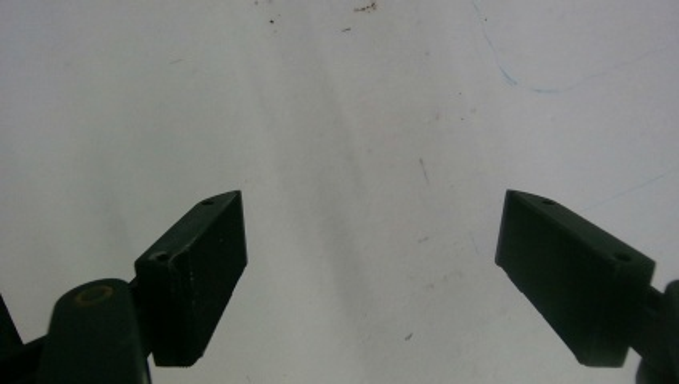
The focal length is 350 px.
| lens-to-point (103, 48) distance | 18.5 cm |
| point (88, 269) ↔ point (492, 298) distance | 22.7 cm |
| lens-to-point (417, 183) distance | 20.0 cm |
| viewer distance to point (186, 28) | 18.8 cm |
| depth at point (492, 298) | 20.4 cm |
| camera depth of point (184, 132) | 18.9 cm |
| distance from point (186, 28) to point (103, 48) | 4.5 cm |
